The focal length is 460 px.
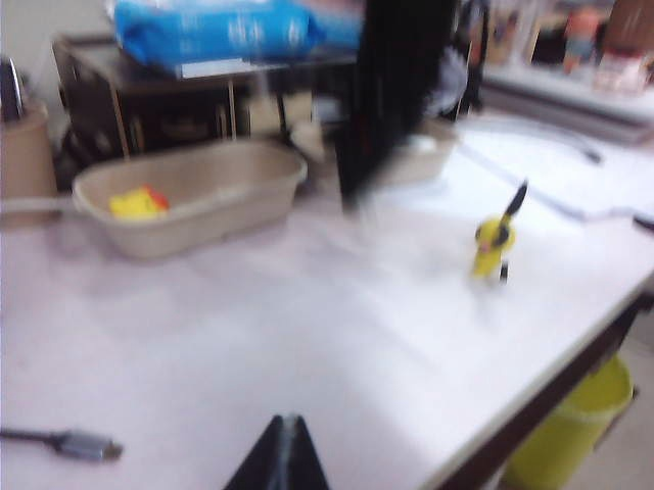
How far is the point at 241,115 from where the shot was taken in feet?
1.566

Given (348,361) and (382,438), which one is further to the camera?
(348,361)

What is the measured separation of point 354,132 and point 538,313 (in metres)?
0.186

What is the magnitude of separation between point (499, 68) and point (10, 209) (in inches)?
28.85

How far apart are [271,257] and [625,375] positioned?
0.864 meters

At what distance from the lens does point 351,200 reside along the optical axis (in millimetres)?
363

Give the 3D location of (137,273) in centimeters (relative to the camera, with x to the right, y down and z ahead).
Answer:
(-15.2, 2.1, 35.6)

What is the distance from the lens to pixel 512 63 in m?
0.802

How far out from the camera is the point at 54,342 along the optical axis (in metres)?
0.292

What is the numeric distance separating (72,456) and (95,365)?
61 mm

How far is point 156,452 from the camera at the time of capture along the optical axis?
9.17 inches

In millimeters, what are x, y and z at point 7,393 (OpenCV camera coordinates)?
(-183, 82, 258)

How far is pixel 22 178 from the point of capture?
37.7cm

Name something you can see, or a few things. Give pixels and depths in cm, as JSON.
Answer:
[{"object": "yellow bin", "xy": [571, 429], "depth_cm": 85.6}, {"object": "yellow duck doll", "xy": [134, 202], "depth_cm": 36.3}]

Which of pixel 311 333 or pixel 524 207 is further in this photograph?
pixel 524 207

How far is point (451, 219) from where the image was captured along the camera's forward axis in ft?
1.483

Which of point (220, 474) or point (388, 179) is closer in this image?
point (220, 474)

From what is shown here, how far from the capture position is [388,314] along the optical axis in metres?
0.329
